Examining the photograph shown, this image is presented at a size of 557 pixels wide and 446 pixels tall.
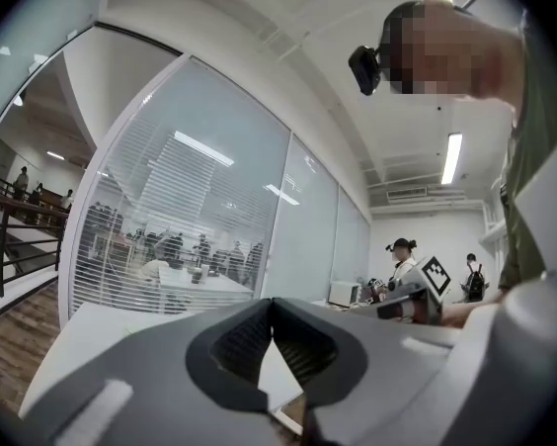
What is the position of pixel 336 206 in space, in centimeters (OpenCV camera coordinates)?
(74.1, -21.6, 185.4)

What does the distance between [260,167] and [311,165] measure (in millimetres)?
710

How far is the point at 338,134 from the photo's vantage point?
2.16 metres

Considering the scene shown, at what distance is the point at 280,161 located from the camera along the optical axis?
1.15m

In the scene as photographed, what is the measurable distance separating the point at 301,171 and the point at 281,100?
2.432ft

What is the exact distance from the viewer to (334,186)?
73.18 inches

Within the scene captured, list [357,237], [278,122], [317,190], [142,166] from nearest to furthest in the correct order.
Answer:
[142,166], [278,122], [317,190], [357,237]

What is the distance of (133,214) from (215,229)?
1.356 ft

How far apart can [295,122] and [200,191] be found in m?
1.20

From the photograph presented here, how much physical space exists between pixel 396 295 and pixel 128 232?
2.938ft

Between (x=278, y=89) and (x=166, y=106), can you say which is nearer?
(x=166, y=106)

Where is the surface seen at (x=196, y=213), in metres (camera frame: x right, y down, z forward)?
(-0.422, -0.053, 0.693)

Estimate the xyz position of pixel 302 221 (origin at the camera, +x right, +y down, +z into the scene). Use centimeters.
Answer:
(21.3, -1.8, 130.5)

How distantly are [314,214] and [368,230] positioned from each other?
97.10 inches

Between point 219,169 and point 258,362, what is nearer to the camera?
point 258,362

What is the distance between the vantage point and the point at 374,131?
1989 mm

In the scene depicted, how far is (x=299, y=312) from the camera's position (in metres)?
0.08

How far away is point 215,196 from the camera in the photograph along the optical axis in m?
0.77

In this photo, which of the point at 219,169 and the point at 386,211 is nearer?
the point at 219,169

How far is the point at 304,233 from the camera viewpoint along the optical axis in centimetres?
131.5

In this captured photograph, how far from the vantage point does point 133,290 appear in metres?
0.45

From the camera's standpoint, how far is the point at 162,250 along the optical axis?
0.57m

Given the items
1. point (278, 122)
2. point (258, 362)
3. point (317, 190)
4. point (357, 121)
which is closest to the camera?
point (258, 362)
